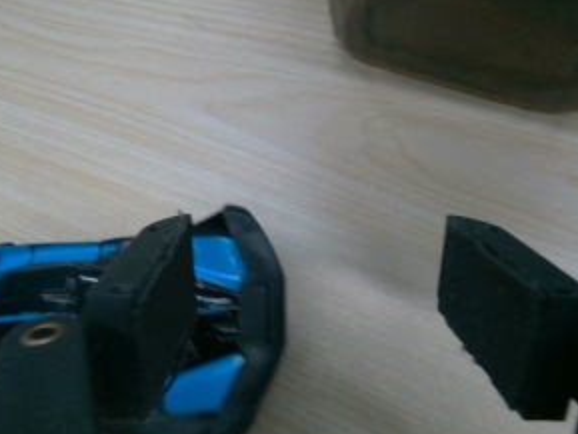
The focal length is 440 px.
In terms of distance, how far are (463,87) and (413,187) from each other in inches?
2.30

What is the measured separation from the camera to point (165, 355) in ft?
0.25

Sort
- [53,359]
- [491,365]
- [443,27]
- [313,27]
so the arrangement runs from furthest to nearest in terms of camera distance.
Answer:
[313,27] > [443,27] > [491,365] > [53,359]

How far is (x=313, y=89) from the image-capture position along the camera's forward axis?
205 millimetres

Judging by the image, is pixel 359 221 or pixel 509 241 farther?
pixel 359 221

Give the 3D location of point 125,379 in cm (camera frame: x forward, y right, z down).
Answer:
(6.8, -2.6, 2.5)

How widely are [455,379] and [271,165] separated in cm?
10.7

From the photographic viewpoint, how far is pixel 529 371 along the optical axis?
0.236 ft

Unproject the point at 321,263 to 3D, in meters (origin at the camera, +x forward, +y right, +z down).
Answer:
(0.161, 0.012, 0.017)

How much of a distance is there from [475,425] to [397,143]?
0.354ft

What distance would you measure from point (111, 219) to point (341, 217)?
0.317ft

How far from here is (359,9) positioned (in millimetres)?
190

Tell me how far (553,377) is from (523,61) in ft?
0.45

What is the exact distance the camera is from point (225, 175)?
7.34 inches

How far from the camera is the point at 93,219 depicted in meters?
0.18

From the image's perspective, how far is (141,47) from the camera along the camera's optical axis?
238mm

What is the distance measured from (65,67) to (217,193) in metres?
0.13

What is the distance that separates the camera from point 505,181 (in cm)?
16.8

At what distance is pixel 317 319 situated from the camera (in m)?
0.15

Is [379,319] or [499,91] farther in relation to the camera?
[499,91]

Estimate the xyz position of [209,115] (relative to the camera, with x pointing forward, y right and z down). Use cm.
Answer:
(20.6, -3.8, -4.8)

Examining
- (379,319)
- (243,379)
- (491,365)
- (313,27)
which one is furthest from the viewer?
(313,27)

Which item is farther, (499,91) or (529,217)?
(499,91)
